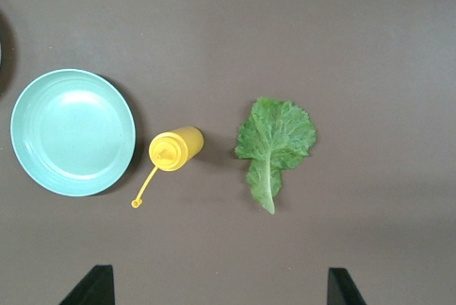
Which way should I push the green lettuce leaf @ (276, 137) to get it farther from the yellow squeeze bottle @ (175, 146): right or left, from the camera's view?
right
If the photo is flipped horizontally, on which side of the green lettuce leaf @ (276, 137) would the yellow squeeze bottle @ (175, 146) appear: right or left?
right
